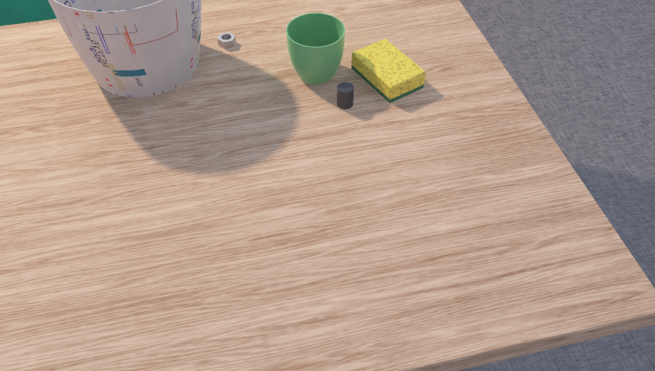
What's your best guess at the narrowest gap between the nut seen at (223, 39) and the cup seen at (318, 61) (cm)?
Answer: 11.4 centimeters
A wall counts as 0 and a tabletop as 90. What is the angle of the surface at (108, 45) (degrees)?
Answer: 8°
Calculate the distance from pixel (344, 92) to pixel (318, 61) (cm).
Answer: 6.2 centimeters
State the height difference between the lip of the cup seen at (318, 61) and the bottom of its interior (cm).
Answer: 7.7 centimeters
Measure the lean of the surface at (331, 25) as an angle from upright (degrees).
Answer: 2°
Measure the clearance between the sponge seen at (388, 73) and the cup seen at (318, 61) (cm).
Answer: 1.6 centimeters
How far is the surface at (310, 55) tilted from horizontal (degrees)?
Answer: 88°
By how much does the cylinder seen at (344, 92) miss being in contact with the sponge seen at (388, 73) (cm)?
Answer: 4.4 centimeters
